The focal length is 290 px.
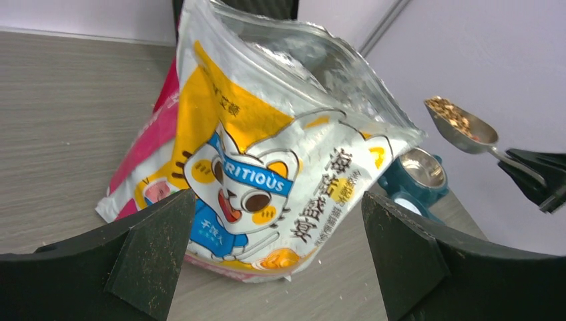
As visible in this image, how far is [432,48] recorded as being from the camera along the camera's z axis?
80.2 centimetres

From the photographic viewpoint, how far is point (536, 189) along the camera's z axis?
0.442 metres

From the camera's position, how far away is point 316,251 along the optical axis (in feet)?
1.030

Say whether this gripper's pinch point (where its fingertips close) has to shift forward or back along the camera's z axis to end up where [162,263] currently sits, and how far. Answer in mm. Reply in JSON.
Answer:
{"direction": "back", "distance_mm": 40}

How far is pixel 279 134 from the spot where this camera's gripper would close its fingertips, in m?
0.077

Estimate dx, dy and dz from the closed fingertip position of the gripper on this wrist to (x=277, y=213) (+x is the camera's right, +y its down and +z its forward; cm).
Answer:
(-0.2, 3.0, 11.8)

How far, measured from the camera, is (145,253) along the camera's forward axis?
0.316 feet

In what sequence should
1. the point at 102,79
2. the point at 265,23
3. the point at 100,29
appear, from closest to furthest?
the point at 265,23
the point at 102,79
the point at 100,29

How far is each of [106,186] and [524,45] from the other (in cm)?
88.5

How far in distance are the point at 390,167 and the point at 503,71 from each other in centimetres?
37.0

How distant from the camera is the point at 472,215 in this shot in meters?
0.781

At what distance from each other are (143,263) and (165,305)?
0.030 metres

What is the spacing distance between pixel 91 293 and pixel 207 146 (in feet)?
0.608

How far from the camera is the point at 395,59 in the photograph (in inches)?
35.18

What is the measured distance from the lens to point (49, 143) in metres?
0.387

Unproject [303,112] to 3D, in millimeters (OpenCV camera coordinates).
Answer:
(14, -34, 201)

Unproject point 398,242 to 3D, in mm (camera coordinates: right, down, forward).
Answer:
(42, 29, 104)

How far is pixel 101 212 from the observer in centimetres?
34.6

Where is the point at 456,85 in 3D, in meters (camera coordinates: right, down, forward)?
(0.466, -0.204, 0.768)

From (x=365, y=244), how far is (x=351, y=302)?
0.382 ft

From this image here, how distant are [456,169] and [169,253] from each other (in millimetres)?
859

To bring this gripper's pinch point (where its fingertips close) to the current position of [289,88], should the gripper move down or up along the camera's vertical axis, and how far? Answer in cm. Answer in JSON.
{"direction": "up", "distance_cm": 6.6}

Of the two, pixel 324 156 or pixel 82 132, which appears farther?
pixel 82 132

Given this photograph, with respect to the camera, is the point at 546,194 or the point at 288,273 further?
the point at 546,194

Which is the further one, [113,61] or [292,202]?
[113,61]

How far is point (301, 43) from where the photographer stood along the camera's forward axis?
0.290m

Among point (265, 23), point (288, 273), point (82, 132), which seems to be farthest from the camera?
point (82, 132)
